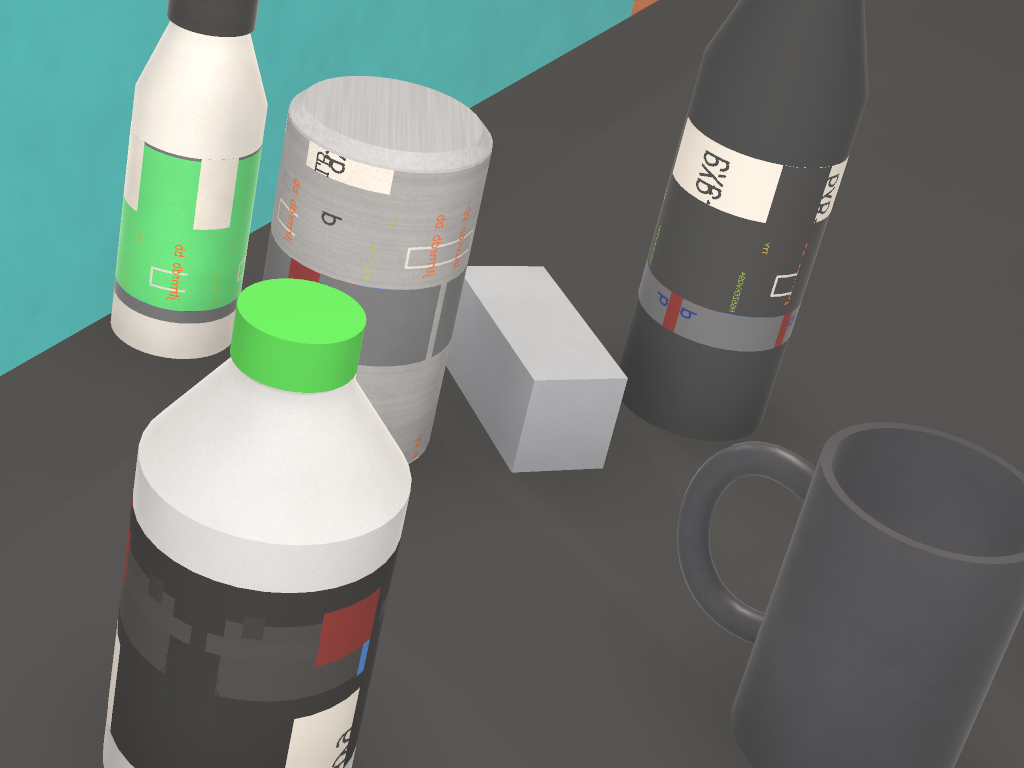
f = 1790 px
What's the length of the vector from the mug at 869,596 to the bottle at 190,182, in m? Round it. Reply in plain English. approx 0.28 m
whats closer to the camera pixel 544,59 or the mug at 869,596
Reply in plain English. Going with the mug at 869,596.
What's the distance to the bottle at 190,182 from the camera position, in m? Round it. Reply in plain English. 0.61 m or so.
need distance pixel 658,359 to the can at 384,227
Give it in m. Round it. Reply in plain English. It comes to 0.15 m.
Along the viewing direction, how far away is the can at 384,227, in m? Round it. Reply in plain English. Maybe 0.55 m.
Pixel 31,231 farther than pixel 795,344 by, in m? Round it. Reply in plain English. About 0.27 m further away.
